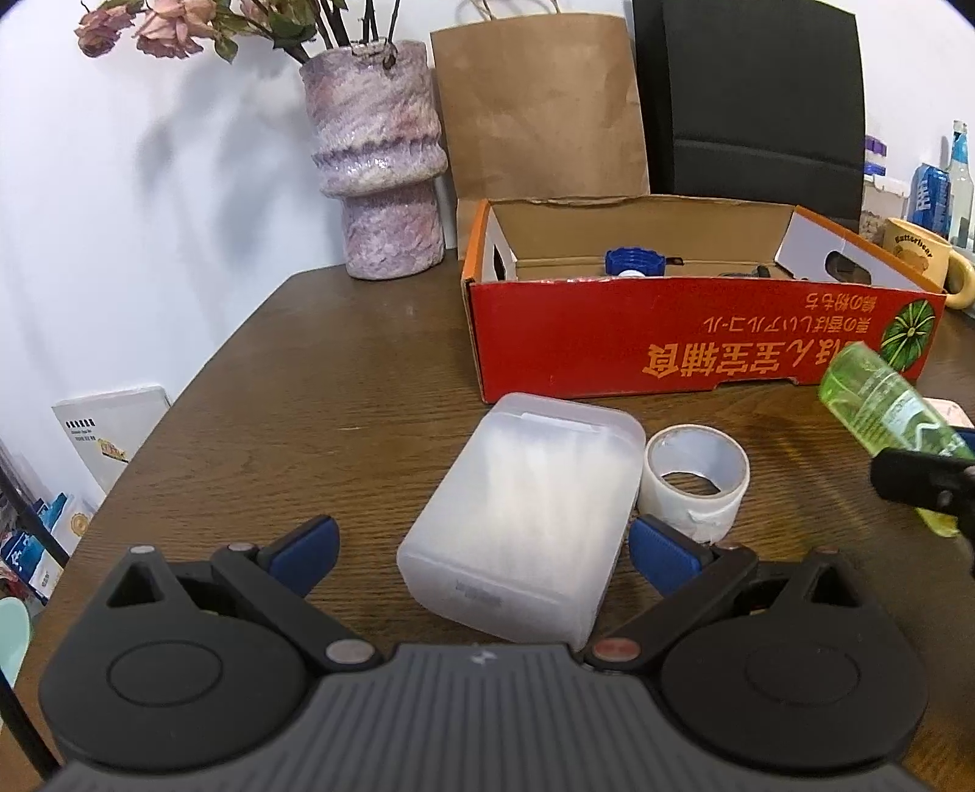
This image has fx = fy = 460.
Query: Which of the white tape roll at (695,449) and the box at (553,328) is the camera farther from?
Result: the box
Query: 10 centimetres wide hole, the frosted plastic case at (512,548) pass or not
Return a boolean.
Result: true
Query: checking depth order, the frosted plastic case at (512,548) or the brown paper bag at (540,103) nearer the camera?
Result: the frosted plastic case
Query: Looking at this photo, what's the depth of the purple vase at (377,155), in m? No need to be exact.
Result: 0.36 metres
